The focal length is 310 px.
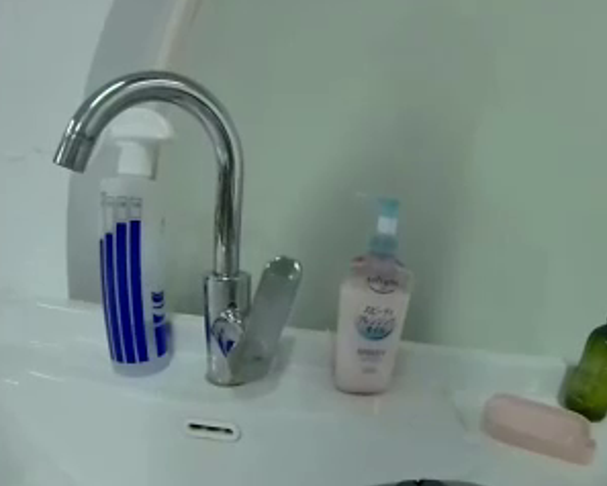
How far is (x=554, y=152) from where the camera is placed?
47.0 centimetres

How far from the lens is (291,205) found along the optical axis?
1.762 feet

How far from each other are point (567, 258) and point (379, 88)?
0.484 meters

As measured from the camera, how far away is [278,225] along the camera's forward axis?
539mm

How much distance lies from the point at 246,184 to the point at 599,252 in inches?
27.86

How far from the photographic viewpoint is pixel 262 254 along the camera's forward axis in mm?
543

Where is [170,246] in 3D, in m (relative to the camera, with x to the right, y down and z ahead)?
(-0.225, -0.001, 0.557)

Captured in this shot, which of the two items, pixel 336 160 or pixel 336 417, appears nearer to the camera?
pixel 336 417

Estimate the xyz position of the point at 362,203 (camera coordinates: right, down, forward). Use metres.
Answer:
(0.094, -0.068, 0.522)

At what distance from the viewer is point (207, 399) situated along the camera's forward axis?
10.55 inches

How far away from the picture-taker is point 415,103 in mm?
507

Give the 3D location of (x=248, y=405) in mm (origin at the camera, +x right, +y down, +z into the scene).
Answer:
(-57, 140, 263)

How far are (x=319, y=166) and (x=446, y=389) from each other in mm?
394

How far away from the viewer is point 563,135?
0.467 meters

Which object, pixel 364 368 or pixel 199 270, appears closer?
pixel 364 368

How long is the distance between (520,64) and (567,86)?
0.109 meters

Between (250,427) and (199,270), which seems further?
(199,270)

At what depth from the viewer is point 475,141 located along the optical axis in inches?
19.43

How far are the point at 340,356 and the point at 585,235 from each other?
1.895 feet

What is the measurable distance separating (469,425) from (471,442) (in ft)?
0.072

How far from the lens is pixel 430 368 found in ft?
1.011
